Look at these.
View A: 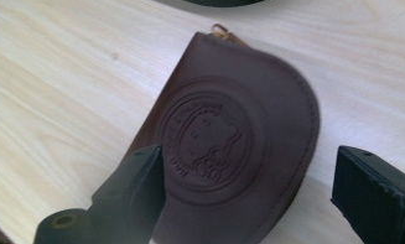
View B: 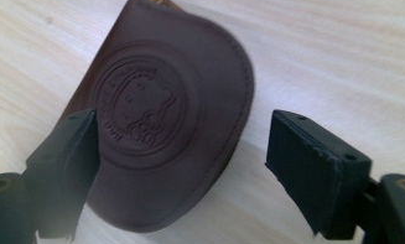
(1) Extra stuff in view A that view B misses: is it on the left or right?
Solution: left
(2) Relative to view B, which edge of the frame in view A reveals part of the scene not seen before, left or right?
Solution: left
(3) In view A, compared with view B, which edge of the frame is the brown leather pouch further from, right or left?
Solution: left
